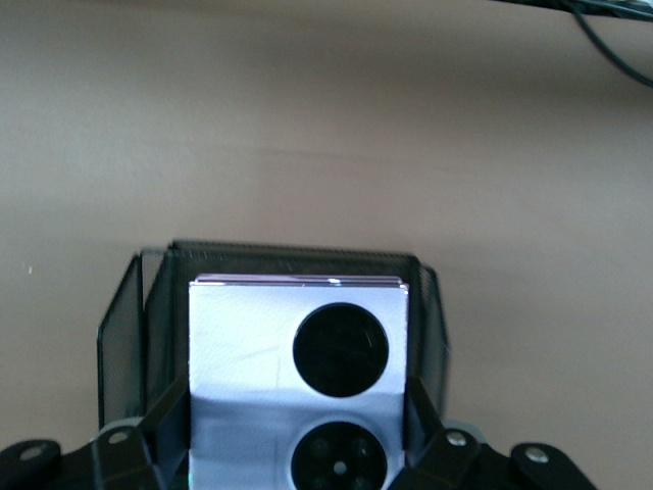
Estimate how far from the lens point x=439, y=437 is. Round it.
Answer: 11 cm or so.
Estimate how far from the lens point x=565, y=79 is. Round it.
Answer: 38 cm or so.
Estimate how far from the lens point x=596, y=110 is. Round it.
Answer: 38 cm or so.
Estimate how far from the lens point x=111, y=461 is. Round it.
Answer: 10 cm or so.
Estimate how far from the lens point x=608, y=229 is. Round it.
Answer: 40 cm or so.
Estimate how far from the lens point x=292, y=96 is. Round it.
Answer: 37 cm or so.
